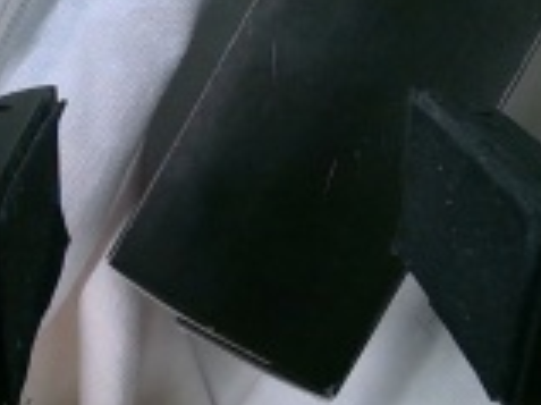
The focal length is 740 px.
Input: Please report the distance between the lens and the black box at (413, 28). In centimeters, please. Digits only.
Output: 13.5
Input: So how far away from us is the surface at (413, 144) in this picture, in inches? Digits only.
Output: 4.2
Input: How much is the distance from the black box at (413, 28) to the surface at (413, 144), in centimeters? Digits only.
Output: 3.8
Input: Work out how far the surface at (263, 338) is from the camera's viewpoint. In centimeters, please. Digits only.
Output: 13.9
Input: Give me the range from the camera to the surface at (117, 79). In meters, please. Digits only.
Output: 0.152
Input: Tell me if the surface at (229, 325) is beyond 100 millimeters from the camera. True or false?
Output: True.
